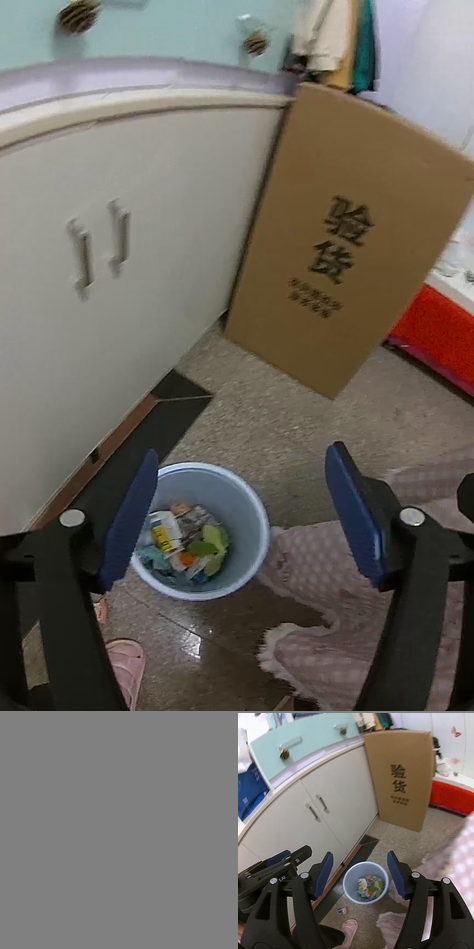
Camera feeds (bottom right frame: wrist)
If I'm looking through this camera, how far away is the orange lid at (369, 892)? 65.6 centimeters
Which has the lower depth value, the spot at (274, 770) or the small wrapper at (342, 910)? the spot at (274, 770)
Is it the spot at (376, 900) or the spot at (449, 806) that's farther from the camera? the spot at (449, 806)
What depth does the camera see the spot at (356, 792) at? 73.2 centimeters
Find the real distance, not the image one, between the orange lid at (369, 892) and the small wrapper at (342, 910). 26.6 centimeters
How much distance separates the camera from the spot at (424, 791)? 60.7 centimeters
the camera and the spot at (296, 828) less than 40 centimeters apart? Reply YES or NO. NO
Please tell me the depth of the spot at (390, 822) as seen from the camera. 104.8 centimeters
